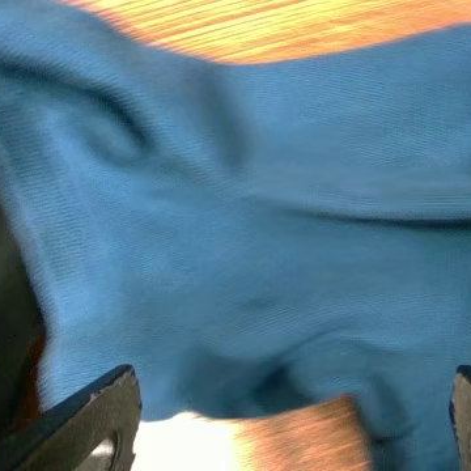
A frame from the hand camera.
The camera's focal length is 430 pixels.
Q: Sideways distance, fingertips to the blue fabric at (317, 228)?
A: 0.7 cm right
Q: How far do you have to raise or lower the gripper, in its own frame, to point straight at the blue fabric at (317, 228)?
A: 0.8 cm up
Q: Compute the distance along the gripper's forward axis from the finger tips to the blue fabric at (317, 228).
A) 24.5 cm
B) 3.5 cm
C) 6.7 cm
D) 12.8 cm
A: C
